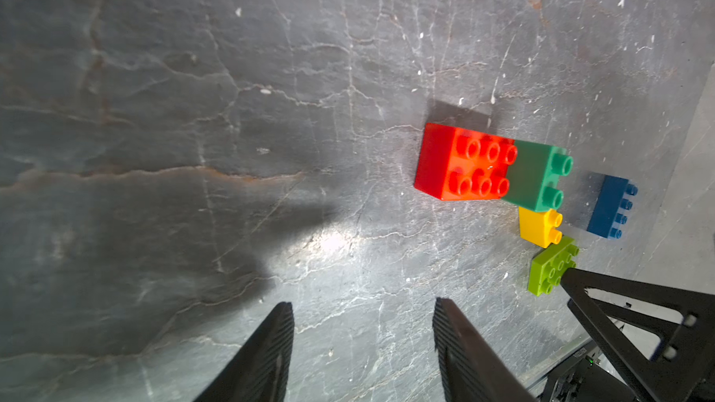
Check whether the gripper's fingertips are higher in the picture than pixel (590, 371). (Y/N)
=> Y
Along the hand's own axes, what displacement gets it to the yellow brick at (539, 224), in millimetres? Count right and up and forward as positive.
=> [128, -31, 92]
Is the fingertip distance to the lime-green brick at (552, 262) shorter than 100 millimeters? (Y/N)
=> N
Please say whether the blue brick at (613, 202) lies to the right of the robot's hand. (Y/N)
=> Y
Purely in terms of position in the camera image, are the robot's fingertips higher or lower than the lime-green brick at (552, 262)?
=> lower
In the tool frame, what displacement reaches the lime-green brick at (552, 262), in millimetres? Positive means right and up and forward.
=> [172, -89, 116]
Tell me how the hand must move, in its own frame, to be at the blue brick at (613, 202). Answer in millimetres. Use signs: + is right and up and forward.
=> [274, -72, 180]
